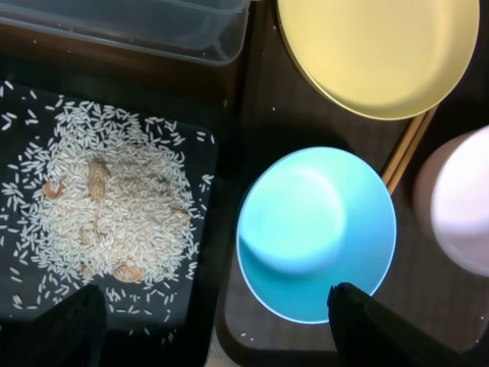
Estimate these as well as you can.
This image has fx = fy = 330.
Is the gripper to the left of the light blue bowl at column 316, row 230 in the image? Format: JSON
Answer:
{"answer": true}
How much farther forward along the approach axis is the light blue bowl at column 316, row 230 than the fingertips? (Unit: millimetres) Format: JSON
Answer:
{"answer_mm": 152}
